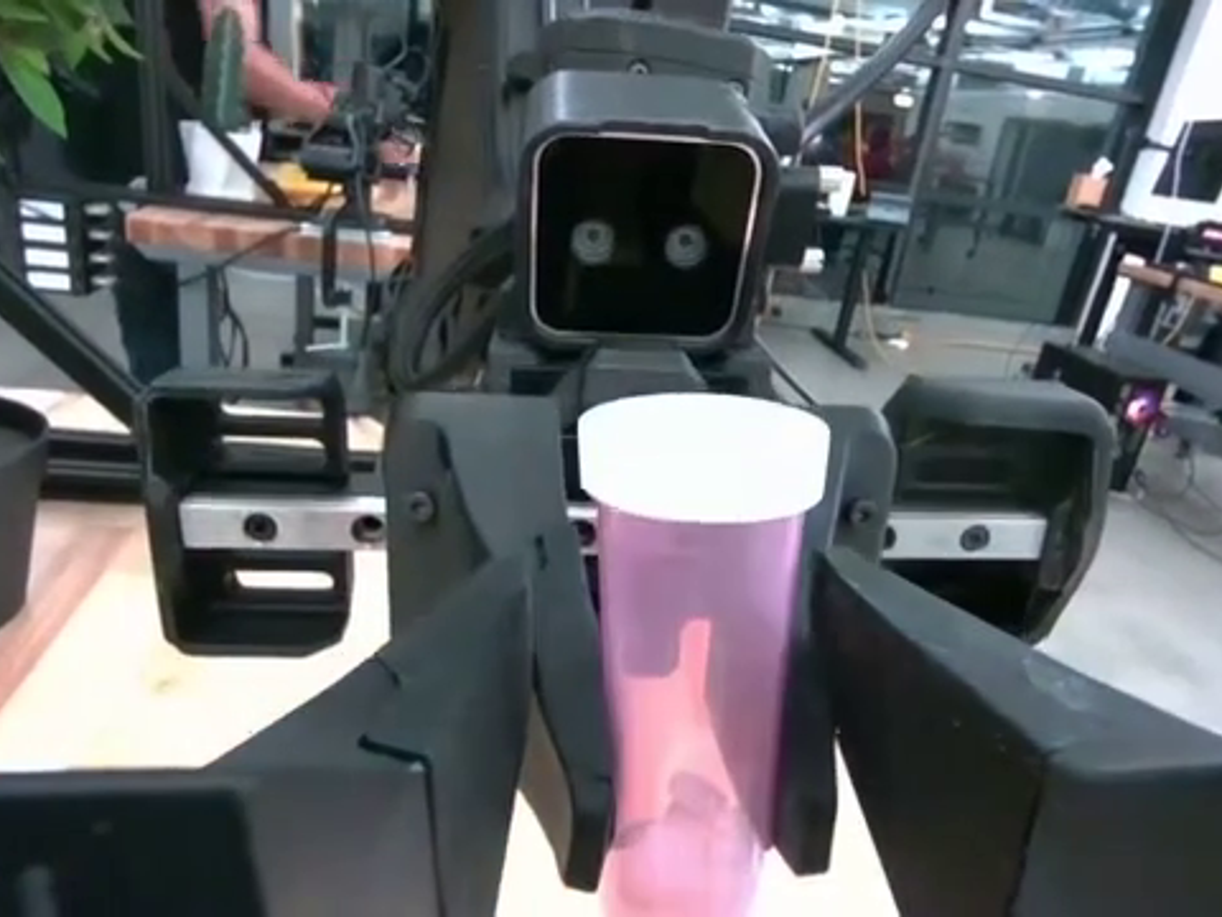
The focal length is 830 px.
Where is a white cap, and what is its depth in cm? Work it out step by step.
Pixel: (688, 457)
Edge pixels: (580, 451), (826, 464)
Span in pixels = sqrt((826 - 580)^2 + (464 - 451)^2) = 246 px
Actual span: about 2.6 cm
Depth = focal length * actual span / span in pixels = 830 * 2.6 / 246 = 8.8 cm
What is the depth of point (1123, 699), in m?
0.07
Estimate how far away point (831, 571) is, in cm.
9.9
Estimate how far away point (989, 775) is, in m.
0.07
